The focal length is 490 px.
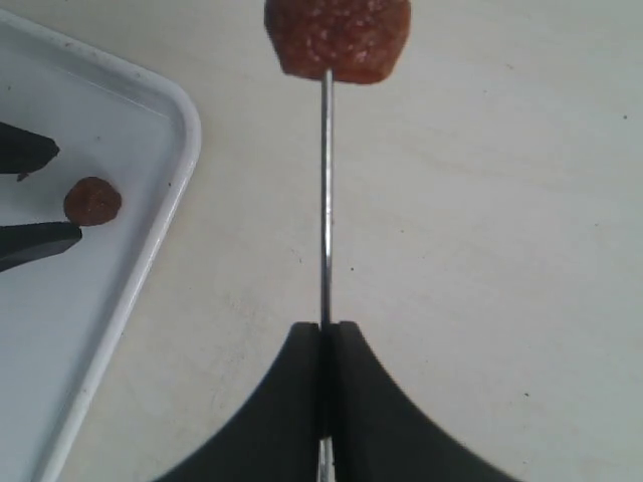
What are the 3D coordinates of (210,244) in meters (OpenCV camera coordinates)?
(-0.048, 0.010, 0.219)

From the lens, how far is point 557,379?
17.3 cm

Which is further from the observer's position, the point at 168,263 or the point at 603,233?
the point at 168,263

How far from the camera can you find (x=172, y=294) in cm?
22.2

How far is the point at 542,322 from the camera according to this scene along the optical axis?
0.176 meters

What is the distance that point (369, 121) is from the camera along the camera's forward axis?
7.89 inches

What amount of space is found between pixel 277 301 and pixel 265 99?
0.286 ft

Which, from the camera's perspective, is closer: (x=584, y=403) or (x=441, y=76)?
(x=584, y=403)

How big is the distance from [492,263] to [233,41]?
145 millimetres

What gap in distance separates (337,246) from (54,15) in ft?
0.625

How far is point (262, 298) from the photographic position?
0.687ft

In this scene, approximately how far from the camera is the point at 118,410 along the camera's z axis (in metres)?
0.226

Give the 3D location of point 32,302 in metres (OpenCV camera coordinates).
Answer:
(-0.140, 0.040, 0.244)

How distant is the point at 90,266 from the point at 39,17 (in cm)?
13.3

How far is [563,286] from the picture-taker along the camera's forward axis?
0.175m

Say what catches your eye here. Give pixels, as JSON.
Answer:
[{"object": "metal skewer", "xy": [326, 201]}]

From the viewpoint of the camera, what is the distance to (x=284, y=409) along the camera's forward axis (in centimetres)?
7.9

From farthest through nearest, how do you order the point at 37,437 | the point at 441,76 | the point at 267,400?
the point at 37,437, the point at 441,76, the point at 267,400
